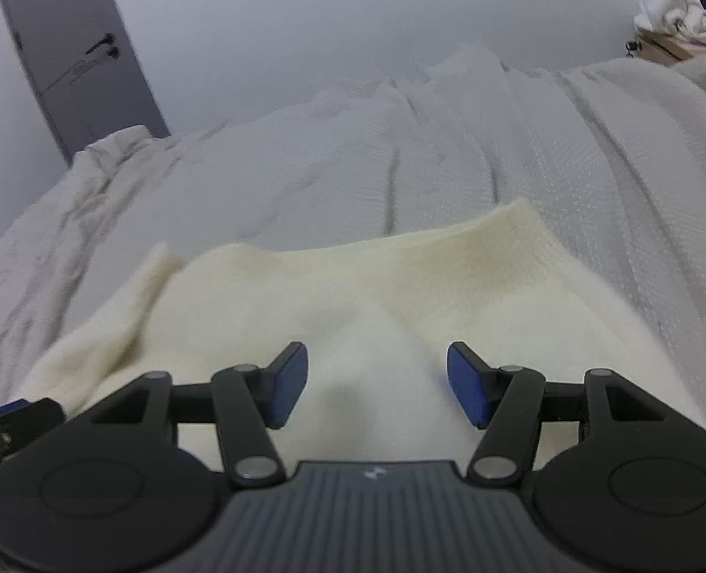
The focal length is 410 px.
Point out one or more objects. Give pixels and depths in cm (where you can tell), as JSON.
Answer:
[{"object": "grey bedspread", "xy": [480, 156], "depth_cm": 37.2}, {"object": "cream sweater", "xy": [371, 293]}]

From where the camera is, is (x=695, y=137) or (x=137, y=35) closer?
(x=695, y=137)

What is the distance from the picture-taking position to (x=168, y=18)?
0.98 metres

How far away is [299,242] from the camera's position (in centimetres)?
35.0

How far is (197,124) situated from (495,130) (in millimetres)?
1153

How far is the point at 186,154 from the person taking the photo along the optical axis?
0.68m

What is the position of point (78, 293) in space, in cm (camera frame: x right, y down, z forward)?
(-35.9, 1.5, 44.2)

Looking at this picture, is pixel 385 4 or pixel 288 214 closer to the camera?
pixel 288 214

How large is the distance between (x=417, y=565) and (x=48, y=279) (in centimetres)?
63.9

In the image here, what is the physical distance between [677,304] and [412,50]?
0.91m

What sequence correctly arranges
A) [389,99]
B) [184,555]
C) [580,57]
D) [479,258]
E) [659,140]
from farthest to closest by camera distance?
[580,57] → [389,99] → [659,140] → [479,258] → [184,555]

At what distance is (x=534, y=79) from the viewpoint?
473 mm

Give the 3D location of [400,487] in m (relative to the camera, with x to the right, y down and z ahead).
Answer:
(0.007, 0.030, 0.055)

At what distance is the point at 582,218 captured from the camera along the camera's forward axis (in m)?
0.27

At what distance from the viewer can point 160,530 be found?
0.04 m

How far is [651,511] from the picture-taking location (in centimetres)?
4.0

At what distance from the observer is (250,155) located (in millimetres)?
568

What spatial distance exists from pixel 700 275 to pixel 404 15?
0.91 m
